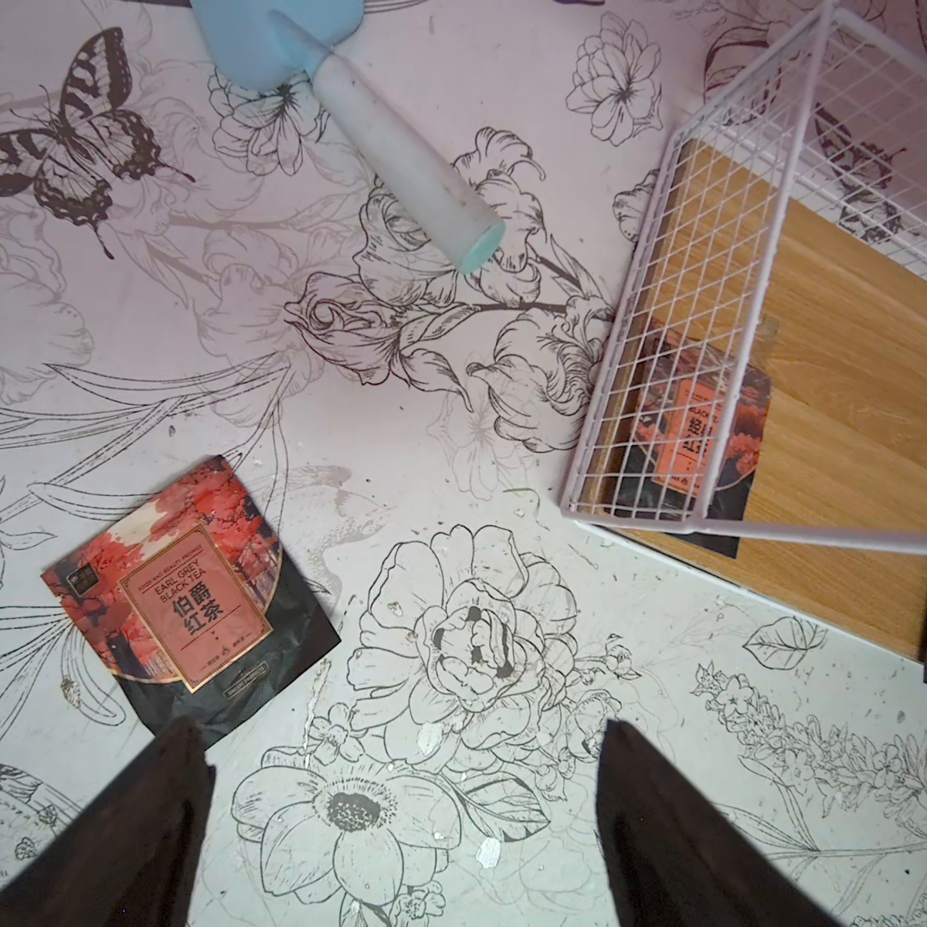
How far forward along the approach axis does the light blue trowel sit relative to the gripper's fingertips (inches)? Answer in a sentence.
Along the gripper's pointing direction, the light blue trowel lies ahead of the fingertips by 8 inches.
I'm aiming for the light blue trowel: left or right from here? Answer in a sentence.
The lateral correction needed for the light blue trowel is to the left.
